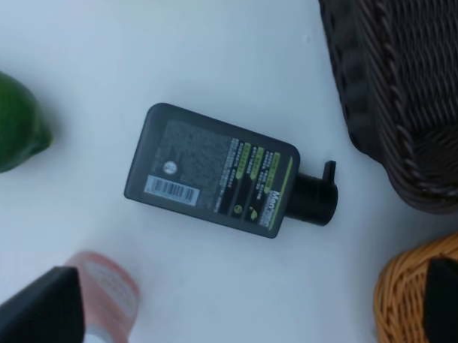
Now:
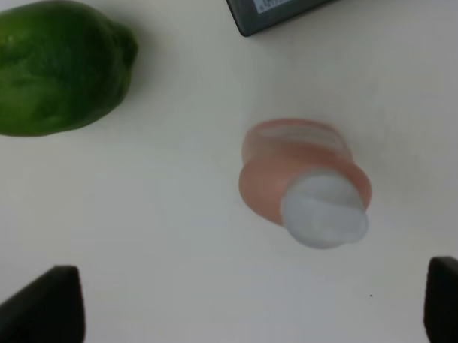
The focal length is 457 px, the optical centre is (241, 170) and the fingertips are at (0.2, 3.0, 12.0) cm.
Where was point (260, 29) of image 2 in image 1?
[138, 200]
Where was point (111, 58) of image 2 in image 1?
[26, 146]
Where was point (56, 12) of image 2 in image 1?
[11, 96]
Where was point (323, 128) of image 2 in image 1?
[131, 288]
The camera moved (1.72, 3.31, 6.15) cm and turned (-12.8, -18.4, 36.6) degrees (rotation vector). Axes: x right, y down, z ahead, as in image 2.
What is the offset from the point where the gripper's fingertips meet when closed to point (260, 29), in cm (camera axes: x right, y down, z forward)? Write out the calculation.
Match in image 1: (138, 200)
Lens distortion: small
With the camera's turn undone = (138, 200) rotated by (12.8, 18.4, -36.6) degrees = (283, 113)
Shift in y = 113 - 29 = 84 px
Pixels from centre = 113 - 170 = -57 px
Depth = (focal length * move down - pixels from centre * move ahead) / shift = (457 * 3.31 - (-57) * 6.15) / 84 = (1512.67 - (-350.55)) / 84 = 1863.22 / 84 = 22.2 cm
Right of the camera = (x - centre x) * depth / focal length = (260 - 241) * 22.2 / 457 = 0.9 cm
Down from the camera = (y - centre y) * depth / focal length = (29 - 170) * 22.2 / 457 = -6.8 cm
From the fingertips = (right, down, depth) - fingertips = (0.9, -6.8, 22.2) - (0.2, 3.0, 12.0) = (0.7, -9.8, 10.2) cm
Would the fingertips close on that exact spot? no
